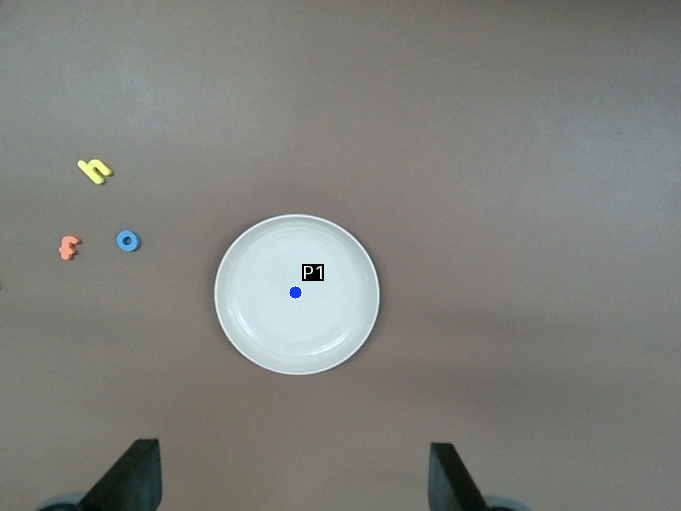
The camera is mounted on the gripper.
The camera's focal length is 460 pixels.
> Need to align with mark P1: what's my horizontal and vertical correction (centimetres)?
2.6 cm to the left, then 0.4 cm up
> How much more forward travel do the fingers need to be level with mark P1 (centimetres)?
about 40.9 cm
